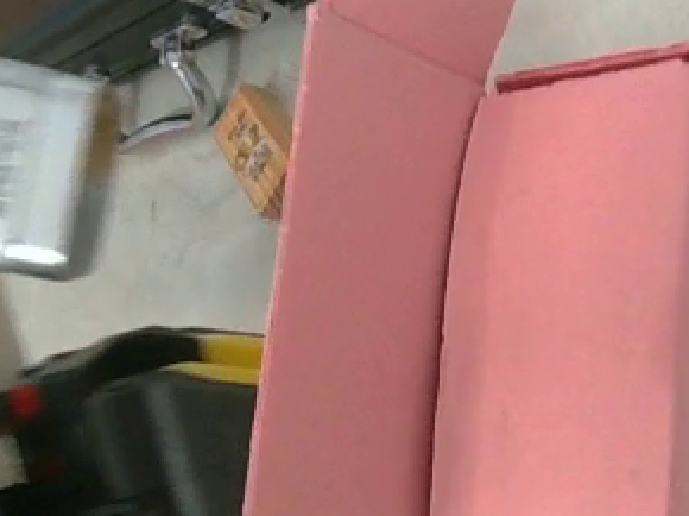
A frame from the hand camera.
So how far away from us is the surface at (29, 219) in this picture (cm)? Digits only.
19.5

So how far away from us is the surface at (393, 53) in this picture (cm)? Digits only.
14.4

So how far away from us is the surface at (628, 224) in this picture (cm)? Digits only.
13.2

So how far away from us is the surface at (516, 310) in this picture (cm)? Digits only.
14.2

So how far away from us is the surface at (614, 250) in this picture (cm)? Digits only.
13.3

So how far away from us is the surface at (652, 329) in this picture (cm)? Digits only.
12.7

